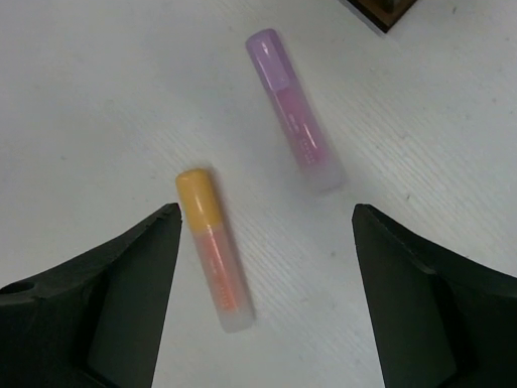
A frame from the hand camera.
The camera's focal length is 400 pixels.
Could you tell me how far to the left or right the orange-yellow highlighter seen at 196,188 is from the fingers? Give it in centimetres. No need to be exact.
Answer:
Approximately 5cm left.
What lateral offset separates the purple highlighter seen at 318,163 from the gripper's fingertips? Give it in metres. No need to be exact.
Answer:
Maybe 0.04m right.
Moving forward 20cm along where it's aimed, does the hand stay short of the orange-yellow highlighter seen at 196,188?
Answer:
No
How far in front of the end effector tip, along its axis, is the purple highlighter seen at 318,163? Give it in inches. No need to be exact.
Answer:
Still 4in.
